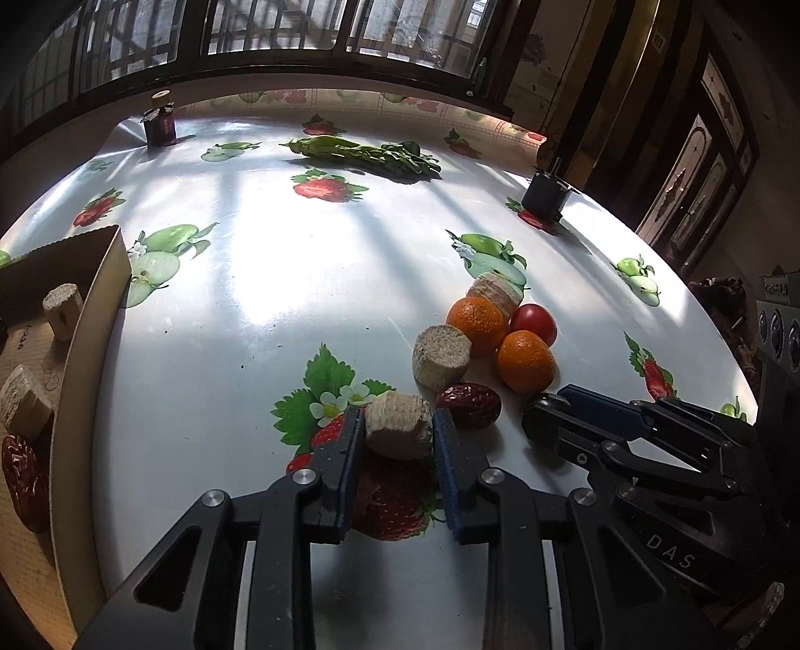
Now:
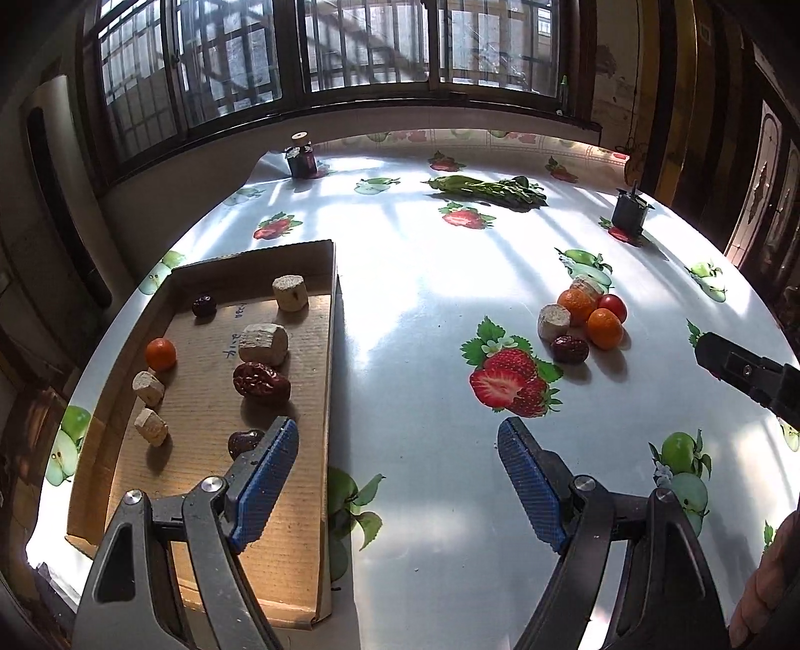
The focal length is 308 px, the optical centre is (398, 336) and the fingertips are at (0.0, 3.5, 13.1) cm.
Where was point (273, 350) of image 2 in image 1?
[22, 419]
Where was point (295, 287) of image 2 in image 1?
[62, 305]
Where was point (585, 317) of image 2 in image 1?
[495, 344]
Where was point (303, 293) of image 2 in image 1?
[74, 313]
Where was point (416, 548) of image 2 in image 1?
out of view
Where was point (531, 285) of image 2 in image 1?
[407, 287]
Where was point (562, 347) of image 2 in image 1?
[455, 407]
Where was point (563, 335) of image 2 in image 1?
[457, 383]
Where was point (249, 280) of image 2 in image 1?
[38, 290]
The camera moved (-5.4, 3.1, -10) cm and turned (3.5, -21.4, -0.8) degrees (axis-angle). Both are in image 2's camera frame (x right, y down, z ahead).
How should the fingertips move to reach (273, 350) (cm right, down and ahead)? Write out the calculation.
Match in image 1: (22, 419)
Lens distortion: too large to triangulate
Estimated depth: about 20.8 cm
Right of the camera: about -9.0 cm
Down from the camera: about 1.0 cm
From the fingertips = (right, down, depth) - fingertips = (-9.0, 1.0, 20.8) - (0.0, 3.5, 13.1) = (-9.0, -2.5, 7.7) cm
Between the fingers? no
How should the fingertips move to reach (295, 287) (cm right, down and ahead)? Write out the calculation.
Match in image 1: (62, 305)
Lens distortion: too large to triangulate
Estimated depth: about 25.6 cm
Right of the camera: about -9.0 cm
Down from the camera: about -4.3 cm
From the fingertips = (right, down, depth) - fingertips = (-9.0, -4.3, 25.6) - (0.0, 3.5, 13.1) = (-9.0, -7.8, 12.5) cm
Between the fingers? no
